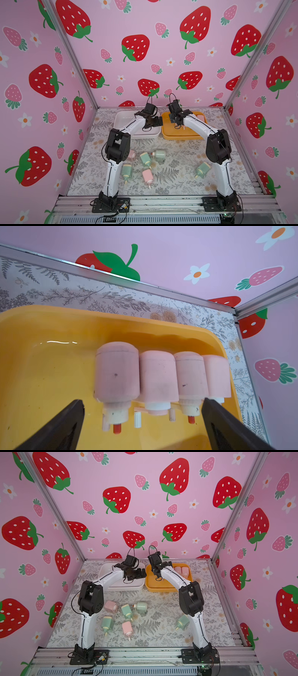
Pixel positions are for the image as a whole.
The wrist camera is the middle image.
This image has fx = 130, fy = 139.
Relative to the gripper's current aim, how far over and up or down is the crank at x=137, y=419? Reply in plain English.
To point right at the crank at x=137, y=419, I need to shift 8mm left and 110mm down.
